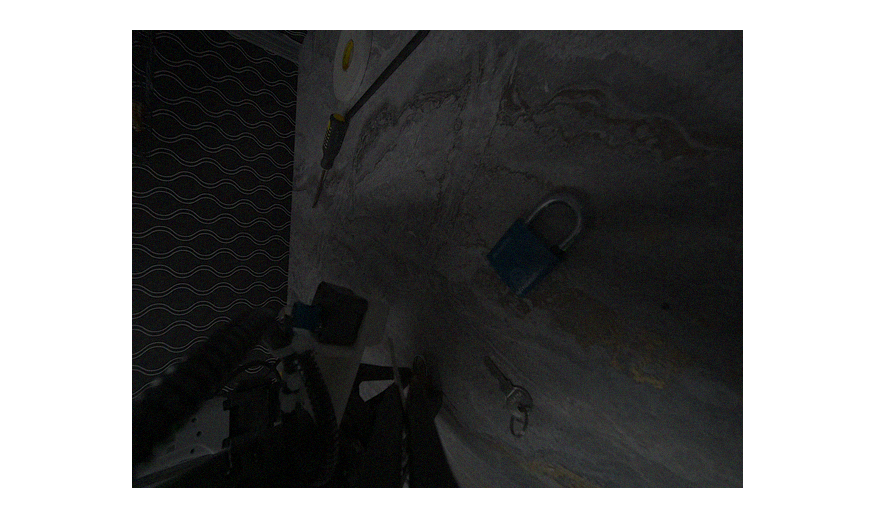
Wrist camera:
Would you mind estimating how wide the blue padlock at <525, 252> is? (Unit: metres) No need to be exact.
0.04 metres.

